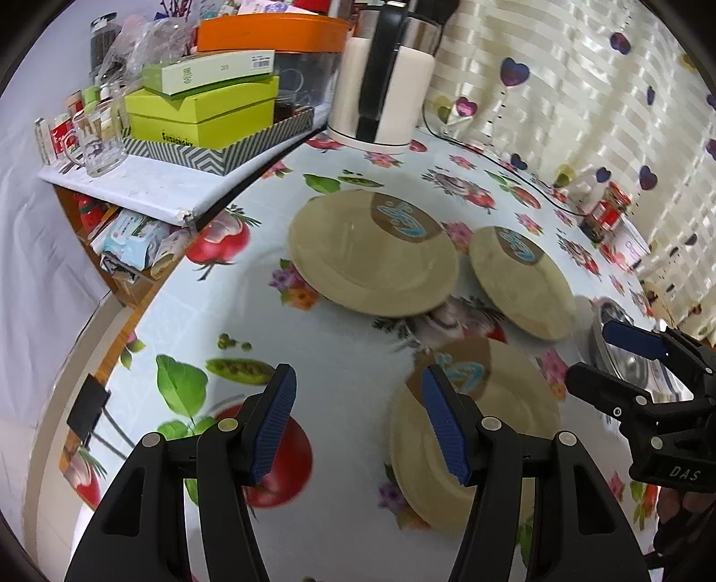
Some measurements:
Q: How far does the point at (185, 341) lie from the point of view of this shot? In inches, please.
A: 6.5
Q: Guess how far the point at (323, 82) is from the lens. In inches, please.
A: 18.1
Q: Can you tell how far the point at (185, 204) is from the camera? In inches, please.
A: 9.6
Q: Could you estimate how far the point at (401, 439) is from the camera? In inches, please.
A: 5.8
